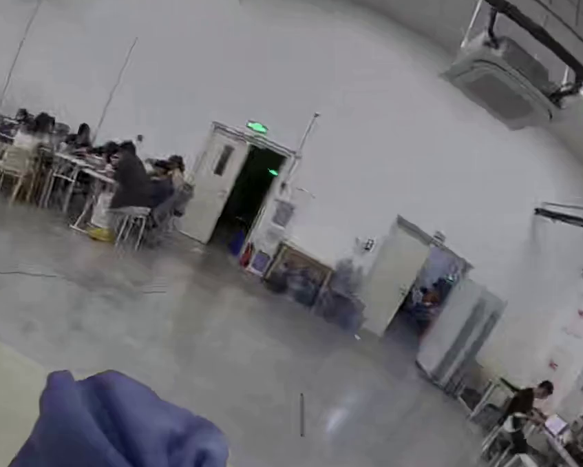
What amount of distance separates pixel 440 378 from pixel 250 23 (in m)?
6.891

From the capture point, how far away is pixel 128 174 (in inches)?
166.35

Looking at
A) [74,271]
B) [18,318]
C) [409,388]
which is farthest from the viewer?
[409,388]

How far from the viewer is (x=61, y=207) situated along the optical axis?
4765 mm

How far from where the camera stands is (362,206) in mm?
7039

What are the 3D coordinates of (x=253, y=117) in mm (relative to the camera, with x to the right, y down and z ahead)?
(-564, -2039, 6805)

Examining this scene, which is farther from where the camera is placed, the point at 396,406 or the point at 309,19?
the point at 309,19

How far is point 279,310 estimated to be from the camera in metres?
5.370

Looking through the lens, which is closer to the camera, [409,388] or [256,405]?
[256,405]

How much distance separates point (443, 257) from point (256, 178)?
3897mm

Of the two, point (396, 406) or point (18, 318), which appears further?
point (396, 406)

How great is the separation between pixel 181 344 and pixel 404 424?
2.560 m

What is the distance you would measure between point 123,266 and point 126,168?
1180 mm

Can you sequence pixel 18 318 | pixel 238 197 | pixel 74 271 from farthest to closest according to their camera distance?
pixel 238 197 > pixel 74 271 > pixel 18 318

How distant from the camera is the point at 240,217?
726.7 centimetres

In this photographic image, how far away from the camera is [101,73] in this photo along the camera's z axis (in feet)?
21.324

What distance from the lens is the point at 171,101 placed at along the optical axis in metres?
6.676

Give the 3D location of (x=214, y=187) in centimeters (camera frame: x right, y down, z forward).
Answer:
(-132.6, -84.8, 694.8)

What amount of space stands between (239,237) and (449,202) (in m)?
3.949

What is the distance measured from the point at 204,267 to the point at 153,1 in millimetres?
5158

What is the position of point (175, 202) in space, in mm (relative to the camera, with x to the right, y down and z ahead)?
(-1493, -448, 5072)

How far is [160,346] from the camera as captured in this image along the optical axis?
2.605 metres

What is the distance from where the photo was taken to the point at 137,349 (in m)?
2.383
